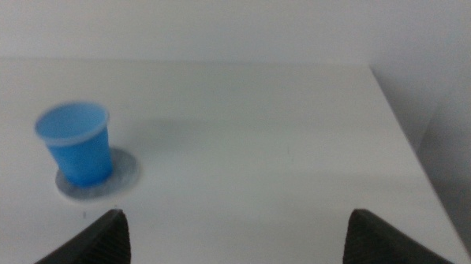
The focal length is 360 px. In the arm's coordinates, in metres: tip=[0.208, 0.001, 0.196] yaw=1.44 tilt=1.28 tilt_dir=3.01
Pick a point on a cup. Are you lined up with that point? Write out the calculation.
Cup: pixel (77, 146)
Where the gripper would land if lowered vertically: below the picture
Error right in the picture ≈ -0.140 m
Error up in the picture ≈ 0.189 m
Picture right, in the arm's axes = (cos(yaw), sin(yaw)) = (cos(1.44), sin(1.44)) = (0.130, 0.991)
Picture up, in the arm's axes = (-sin(yaw), cos(yaw)) = (-0.991, 0.130)
Move = error right × picture right + error up × picture up = -0.140 × (0.130, 0.991) + 0.189 × (-0.991, 0.130) = (-0.205, -0.114) m
Goal = tip + move = (0.208, 0.001) + (-0.205, -0.114) = (0.003, -0.113) m
Distance to move = √((-0.205)² + (-0.114)²) = 0.235 m
Lined up (within 0.02 m)? 0.235 ≥ 0.02, so no
